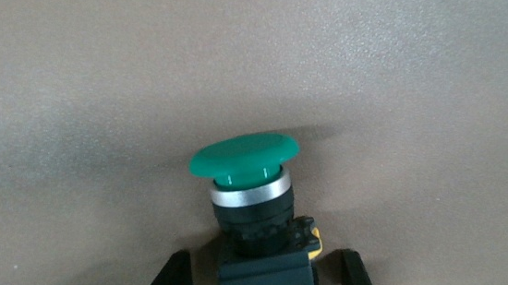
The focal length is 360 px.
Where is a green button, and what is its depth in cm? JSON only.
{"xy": [241, 162], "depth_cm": 11.7}
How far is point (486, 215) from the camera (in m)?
0.15
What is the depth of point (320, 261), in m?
0.15
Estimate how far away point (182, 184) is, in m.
0.15
